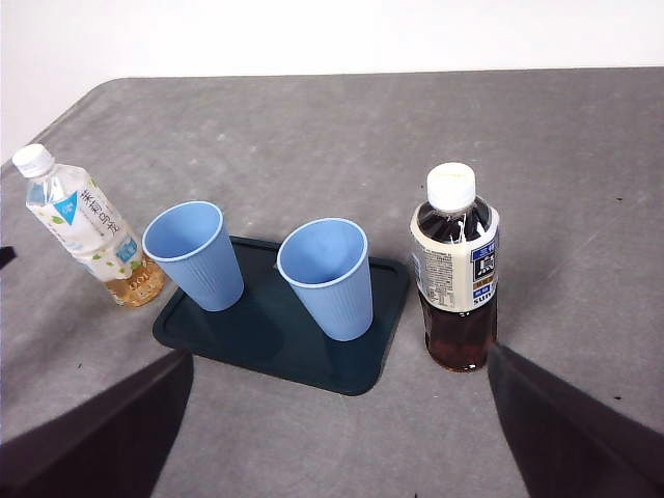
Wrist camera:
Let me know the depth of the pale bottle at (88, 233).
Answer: Its depth is about 483 mm.
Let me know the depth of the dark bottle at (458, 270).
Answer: Its depth is about 323 mm.
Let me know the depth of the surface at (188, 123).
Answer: Its depth is about 833 mm.
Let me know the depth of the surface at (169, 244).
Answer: Its depth is about 504 mm.
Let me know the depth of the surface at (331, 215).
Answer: Its depth is about 604 mm.
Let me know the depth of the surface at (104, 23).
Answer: Its depth is about 909 mm.
